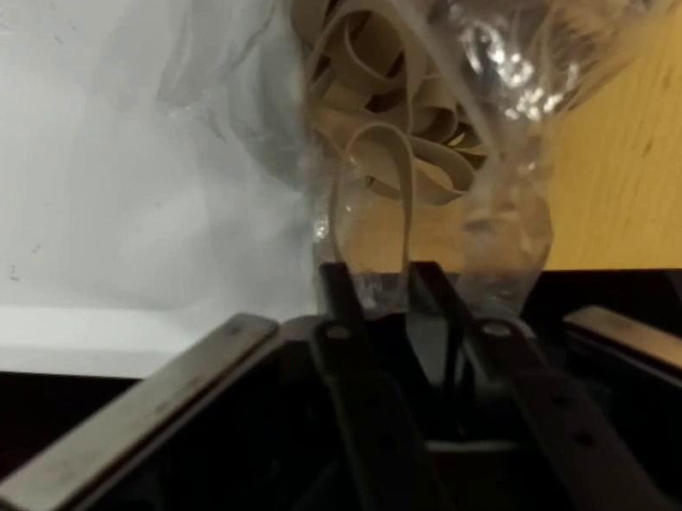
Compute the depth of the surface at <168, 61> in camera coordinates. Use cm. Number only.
20.1

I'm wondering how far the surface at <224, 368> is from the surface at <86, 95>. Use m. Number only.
0.143

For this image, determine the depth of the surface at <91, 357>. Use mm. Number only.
299

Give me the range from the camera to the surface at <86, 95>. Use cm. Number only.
21.1

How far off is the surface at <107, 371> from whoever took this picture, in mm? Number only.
304

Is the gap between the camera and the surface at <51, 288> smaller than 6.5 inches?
No.

